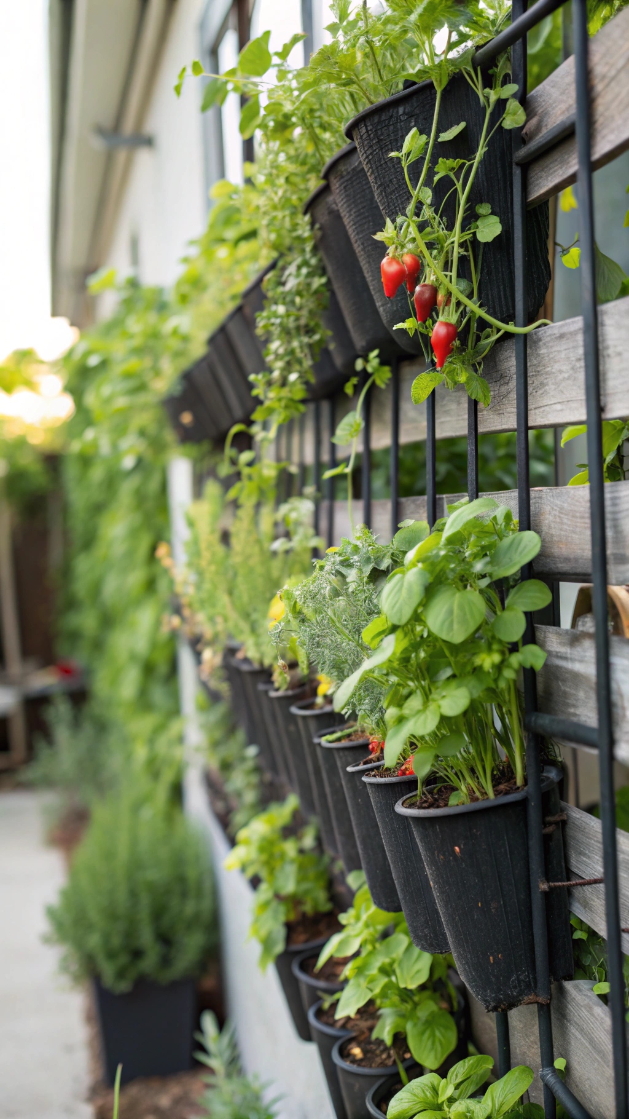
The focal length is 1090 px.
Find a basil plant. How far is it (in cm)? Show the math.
Pixel: (455, 649)
Edge pixels: (450, 802), (473, 502)
Size in pixels = √((473 − 450)² + (802 − 502)²) = 301 px
Physical size ≈ 24.4 cm
Distance from the camera = focal length × physical size ÷ size in pixels = 1090 × 24.4 ÷ 301 = 88.4 cm
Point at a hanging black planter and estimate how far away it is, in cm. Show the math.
Pixel: (485, 188)
Edge pixels: (391, 99), (545, 293)
Size in pixels = √((545 − 391)² + (293 − 99)²) = 248 px
Physical size ≈ 21.3 cm
Distance from the camera = focal length × physical size ÷ size in pixels = 1090 × 21.3 ÷ 248 = 93.6 cm
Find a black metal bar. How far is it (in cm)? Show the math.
Pixel: (522, 517)
Edge pixels: (514, 0), (545, 1112)
Size in pixels = √((545 − 514)² + (1112 − 0)²) = 1112 px
Physical size ≈ 94.0 cm
Distance from the camera = focal length × physical size ÷ size in pixels = 1090 × 94.0 ÷ 1112 = 92.1 cm
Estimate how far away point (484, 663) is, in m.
0.85
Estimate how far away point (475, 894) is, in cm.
89.1
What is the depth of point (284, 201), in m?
1.28
